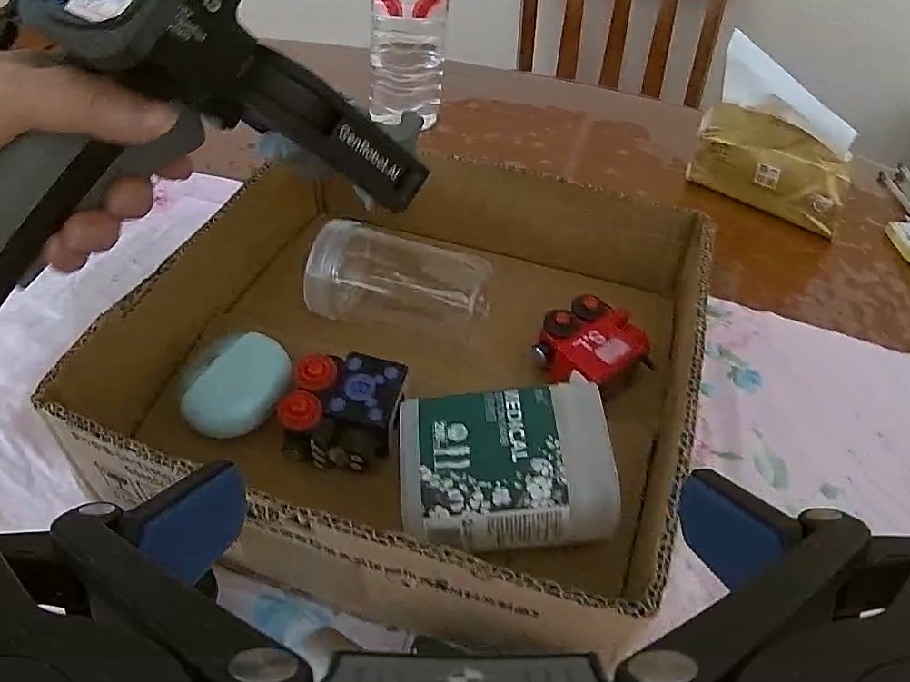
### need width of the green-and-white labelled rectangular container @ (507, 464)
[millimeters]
approximately 83 mm

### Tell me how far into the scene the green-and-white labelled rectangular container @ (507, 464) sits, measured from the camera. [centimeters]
approximately 25.2 cm

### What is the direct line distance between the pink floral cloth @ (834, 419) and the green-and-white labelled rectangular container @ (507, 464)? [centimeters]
approximately 21.9 cm

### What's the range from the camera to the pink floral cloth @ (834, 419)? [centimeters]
approximately 34.6 cm

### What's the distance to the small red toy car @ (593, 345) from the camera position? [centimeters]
approximately 32.2 cm

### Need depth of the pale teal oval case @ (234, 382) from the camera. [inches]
approximately 11.9 in

